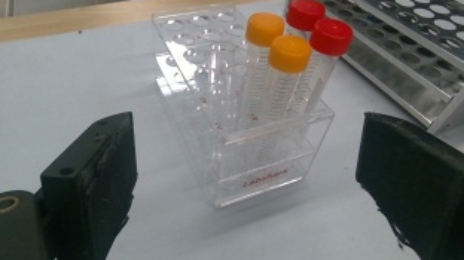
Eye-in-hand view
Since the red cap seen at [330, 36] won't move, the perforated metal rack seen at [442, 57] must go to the left in the image to meet it.
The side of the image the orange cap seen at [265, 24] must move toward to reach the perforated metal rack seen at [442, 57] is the right.
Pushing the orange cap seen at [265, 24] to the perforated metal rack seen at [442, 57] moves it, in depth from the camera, farther
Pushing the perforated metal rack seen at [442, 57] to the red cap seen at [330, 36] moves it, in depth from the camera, closer
